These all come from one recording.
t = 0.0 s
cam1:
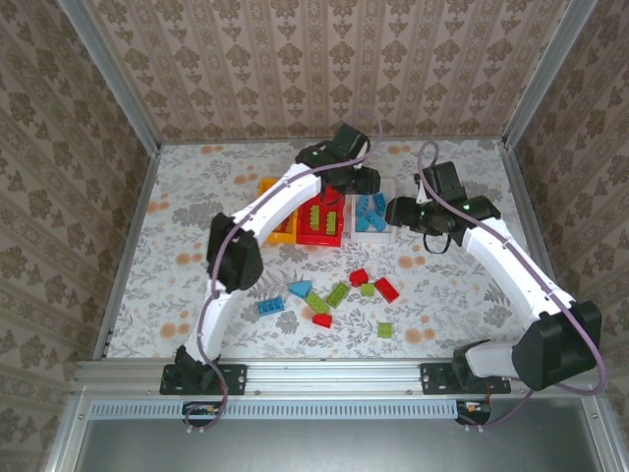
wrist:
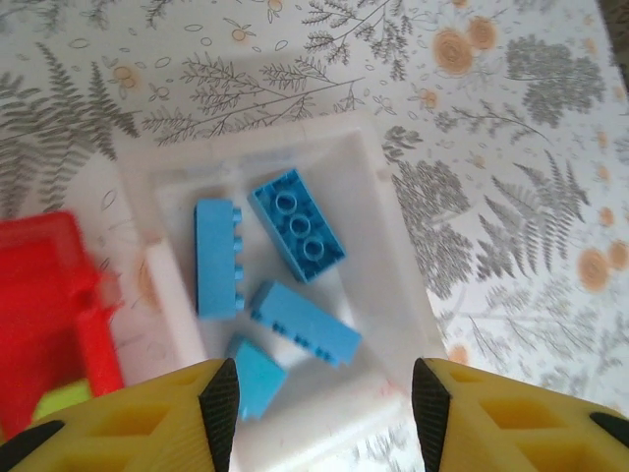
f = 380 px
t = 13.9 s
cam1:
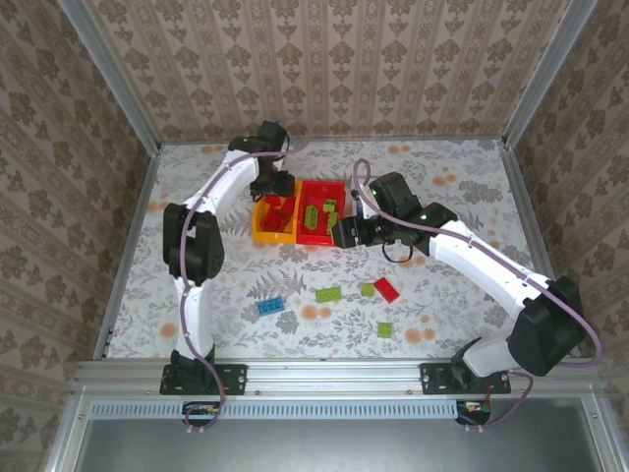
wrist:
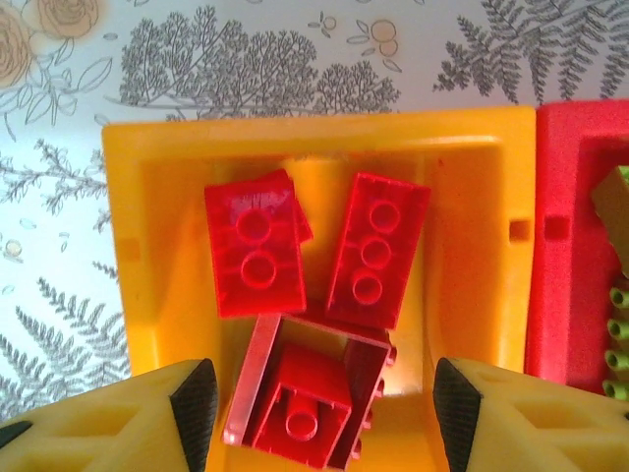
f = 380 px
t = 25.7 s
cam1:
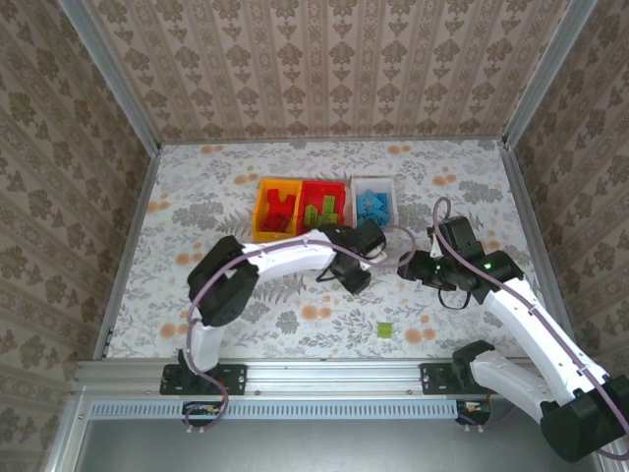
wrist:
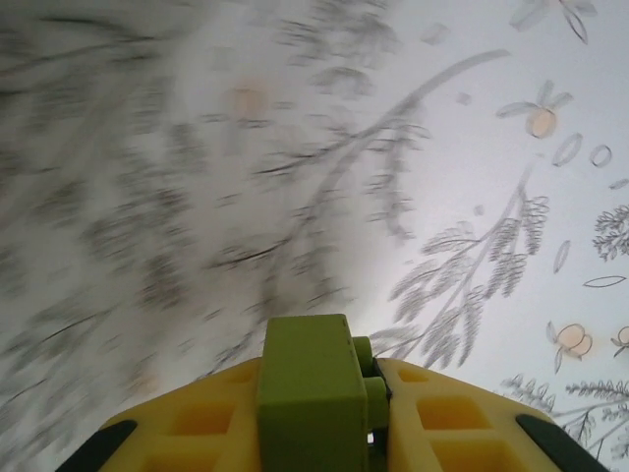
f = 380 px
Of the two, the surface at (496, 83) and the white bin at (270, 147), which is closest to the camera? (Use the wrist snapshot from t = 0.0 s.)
the white bin at (270, 147)
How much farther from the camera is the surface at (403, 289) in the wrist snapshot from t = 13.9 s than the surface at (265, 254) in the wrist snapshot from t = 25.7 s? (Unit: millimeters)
42 millimetres
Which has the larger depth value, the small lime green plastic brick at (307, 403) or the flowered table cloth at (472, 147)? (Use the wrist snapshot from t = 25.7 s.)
the flowered table cloth
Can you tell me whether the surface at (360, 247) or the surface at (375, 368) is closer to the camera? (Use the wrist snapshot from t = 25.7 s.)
the surface at (375, 368)
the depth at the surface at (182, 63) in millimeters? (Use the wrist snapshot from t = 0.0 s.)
around 240 millimetres
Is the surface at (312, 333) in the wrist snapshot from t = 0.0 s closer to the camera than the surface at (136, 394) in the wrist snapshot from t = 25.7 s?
no
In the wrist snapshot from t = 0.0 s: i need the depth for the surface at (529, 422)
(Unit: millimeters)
around 68 millimetres
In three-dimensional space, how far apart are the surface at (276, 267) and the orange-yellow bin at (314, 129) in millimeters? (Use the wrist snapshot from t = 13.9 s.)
around 55 millimetres
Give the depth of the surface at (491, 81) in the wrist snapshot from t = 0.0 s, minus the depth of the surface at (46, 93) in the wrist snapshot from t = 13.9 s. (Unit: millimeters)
158 millimetres
